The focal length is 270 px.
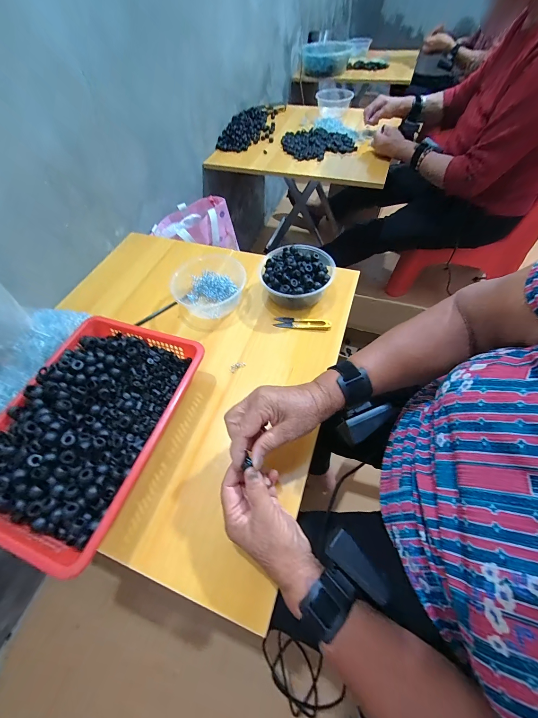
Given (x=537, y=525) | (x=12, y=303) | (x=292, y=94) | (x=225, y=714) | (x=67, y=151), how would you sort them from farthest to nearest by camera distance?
(x=292, y=94) > (x=225, y=714) > (x=67, y=151) > (x=12, y=303) > (x=537, y=525)

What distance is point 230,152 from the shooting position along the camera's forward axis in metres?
0.918

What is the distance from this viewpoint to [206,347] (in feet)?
1.631

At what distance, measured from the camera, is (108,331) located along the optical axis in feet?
1.490

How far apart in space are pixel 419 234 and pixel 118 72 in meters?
0.942

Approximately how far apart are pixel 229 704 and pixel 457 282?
1.576m

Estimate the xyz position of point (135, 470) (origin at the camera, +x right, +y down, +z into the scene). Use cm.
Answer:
(-16.9, 14.2, 34.5)

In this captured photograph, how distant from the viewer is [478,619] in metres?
0.190

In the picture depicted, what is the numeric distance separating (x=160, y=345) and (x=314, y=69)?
5.374 feet

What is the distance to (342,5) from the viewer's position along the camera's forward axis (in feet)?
4.358

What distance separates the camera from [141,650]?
0.655 meters

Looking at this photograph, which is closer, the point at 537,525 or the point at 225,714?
the point at 537,525

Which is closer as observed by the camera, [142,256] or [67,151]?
[67,151]

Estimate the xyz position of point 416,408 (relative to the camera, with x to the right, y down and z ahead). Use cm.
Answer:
(20.1, 6.8, 36.9)

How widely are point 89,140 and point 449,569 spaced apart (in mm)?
870

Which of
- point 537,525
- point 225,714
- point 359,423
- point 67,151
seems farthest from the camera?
point 225,714

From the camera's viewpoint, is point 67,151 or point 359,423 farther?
point 67,151

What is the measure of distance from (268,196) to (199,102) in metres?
0.753

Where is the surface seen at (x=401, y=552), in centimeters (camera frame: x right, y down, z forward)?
(15.1, 22.1, 30.9)

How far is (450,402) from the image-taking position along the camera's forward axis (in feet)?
0.848

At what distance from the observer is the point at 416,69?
1.287 meters

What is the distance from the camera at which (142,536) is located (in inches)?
13.42

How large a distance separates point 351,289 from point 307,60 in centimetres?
140.8
